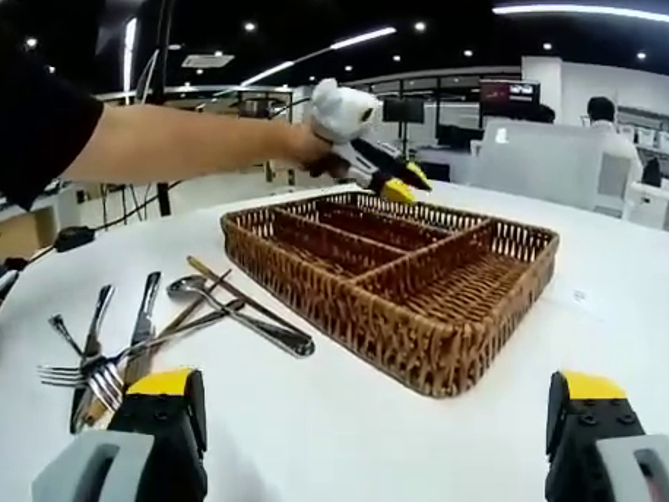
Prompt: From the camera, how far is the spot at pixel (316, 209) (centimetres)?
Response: 48.7 cm

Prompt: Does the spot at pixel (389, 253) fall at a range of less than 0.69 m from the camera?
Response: yes

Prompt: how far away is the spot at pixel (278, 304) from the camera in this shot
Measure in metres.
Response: 0.285 m

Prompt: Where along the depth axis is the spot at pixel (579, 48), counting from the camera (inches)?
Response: 106.5 in

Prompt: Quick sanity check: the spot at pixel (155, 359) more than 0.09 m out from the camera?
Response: yes

